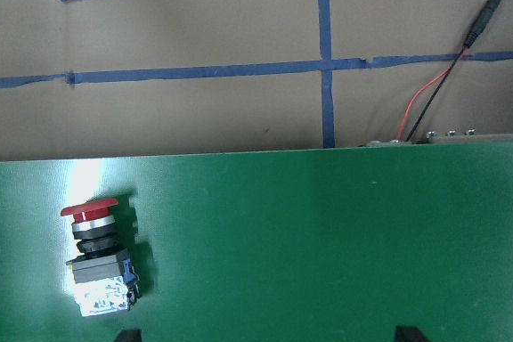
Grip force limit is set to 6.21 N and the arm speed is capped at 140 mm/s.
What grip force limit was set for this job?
The grip force limit is 6.21 N.
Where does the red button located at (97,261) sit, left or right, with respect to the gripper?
Left.
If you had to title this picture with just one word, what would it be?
Workbench
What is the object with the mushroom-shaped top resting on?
It is lying on the green surface.
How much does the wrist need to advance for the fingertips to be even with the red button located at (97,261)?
Approximately 4.9 in.
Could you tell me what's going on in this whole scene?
A push-button switch with a red cap lies on its side on a smooth green surface. Behind it is a brownish-grey area marked with crossing strips of blue tape, and a red and a black wire run down from a black connector at the upper right. Dark tips poke in at the bottom edge, probably the gripper's fingers.
